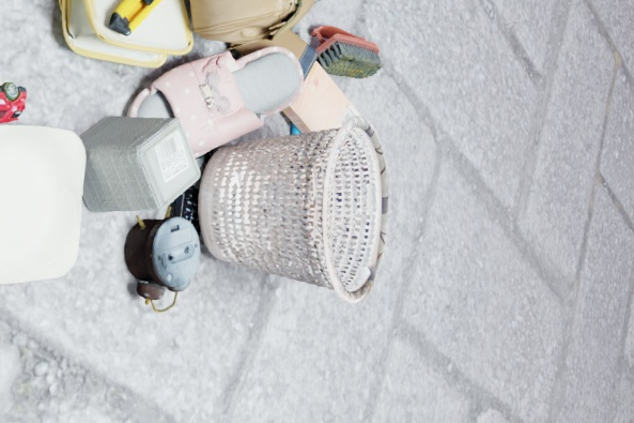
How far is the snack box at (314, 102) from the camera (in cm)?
141.5
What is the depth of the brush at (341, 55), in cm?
149.8
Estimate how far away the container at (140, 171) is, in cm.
110.2
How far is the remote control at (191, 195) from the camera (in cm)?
123.6
